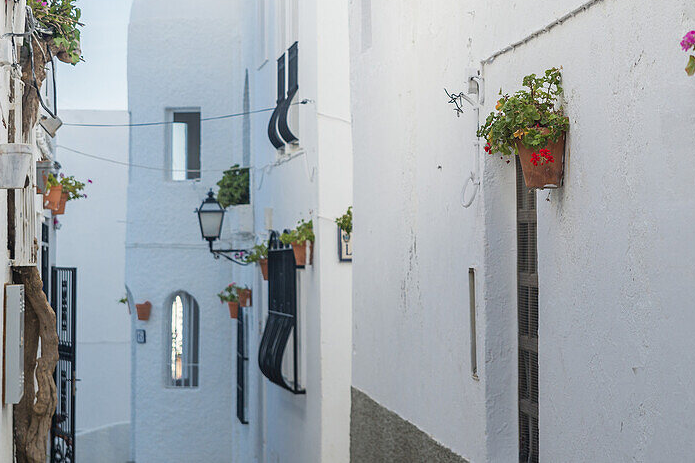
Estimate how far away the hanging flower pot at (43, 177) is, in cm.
1200.8
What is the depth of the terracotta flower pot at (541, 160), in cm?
551.6
